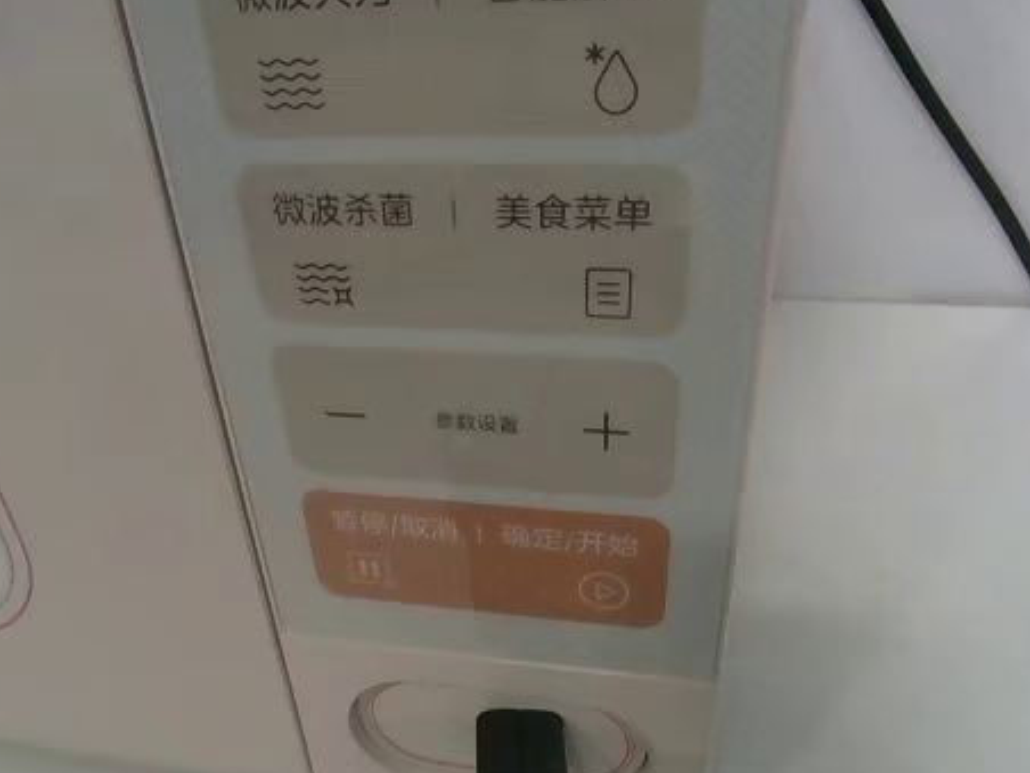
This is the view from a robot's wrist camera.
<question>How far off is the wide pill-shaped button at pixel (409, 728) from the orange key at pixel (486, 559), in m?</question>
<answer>approx. 0.049 m</answer>
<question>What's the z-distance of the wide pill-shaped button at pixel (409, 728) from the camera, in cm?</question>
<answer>approx. 17.2 cm</answer>
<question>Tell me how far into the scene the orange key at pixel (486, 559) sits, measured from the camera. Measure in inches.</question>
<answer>approx. 5.6 in</answer>
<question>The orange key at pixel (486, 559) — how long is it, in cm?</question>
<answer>approx. 5.8 cm</answer>
